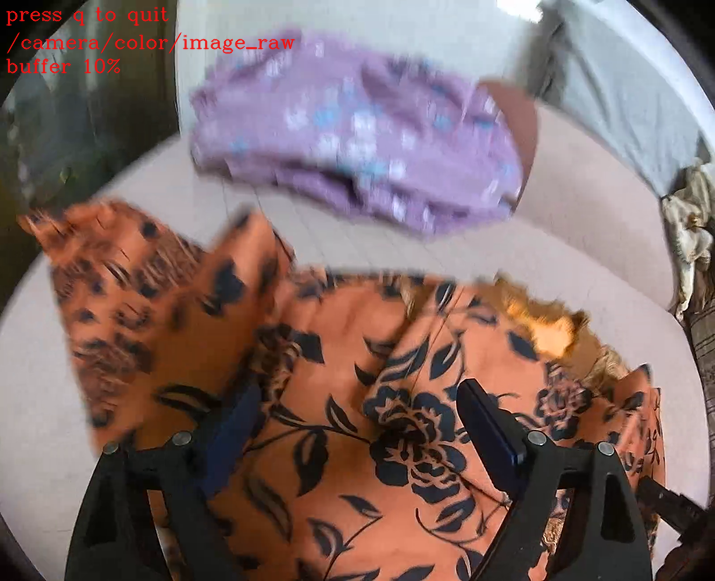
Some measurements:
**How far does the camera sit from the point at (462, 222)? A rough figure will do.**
~30 cm

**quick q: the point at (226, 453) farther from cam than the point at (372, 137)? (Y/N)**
N

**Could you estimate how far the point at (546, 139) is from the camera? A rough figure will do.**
~32 cm

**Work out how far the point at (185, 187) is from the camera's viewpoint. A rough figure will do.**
~22 cm

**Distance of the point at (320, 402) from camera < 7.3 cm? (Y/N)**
N

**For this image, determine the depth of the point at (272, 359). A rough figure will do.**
~14 cm

